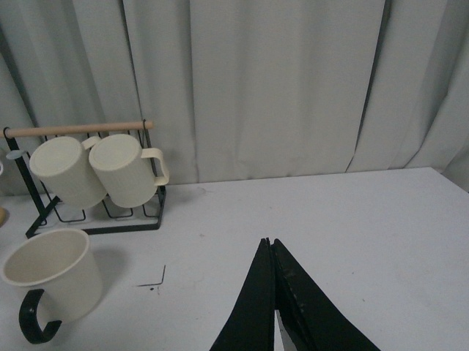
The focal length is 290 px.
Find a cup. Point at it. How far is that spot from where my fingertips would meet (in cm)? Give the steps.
Where the fingertips would meet: pixel (257, 244), depth ≈ 10.0 cm
Cup: pixel (119, 162), depth ≈ 41.8 cm
Ahead = object depth - fingertip depth = 41.8 - 10.0 = 31.8 cm
Right of the fingertips ≈ -17.3 cm
Down from the fingertips ≈ -4.6 cm
Total distance = sqrt(ahead^2 + right^2 + down^2) = sqrt(31.8^2 + (-17.3)^2 + (-4.6)^2) = 36.5 cm
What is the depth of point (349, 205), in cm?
57.0
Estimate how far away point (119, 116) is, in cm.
52.8
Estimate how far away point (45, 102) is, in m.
0.51
